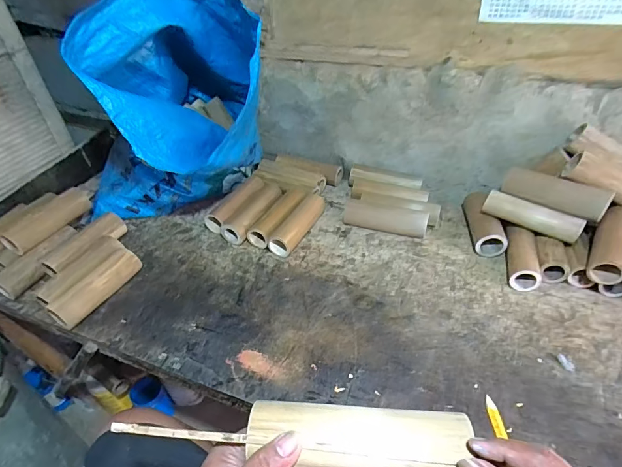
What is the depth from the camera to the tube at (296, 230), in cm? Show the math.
Opposite edges: (322, 196), (272, 253)
True span across the view: about 16.8 cm
Span in pixels = sqrt((322 - 272)^2 + (253 - 196)^2) = 76 px
Focal length: about 380 px
Distance from the camera = focal length * true span / span in pixels = 380 * 16.8 / 76 = 84.0 cm
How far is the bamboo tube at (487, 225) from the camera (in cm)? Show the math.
Opposite edges: (476, 191), (494, 257)
True span across the view: about 14.9 cm
Span in pixels = sqrt((494 - 476)^2 + (257 - 191)^2) = 68 px
Distance from the camera = focal length * true span / span in pixels = 380 * 14.9 / 68 = 83.3 cm
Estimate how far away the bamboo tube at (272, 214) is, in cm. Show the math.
Opposite edges: (297, 188), (253, 246)
True span across the view: about 16.2 cm
Span in pixels = sqrt((297 - 253)^2 + (246 - 188)^2) = 73 px
Distance from the camera = focal length * true span / span in pixels = 380 * 16.2 / 73 = 84.3 cm
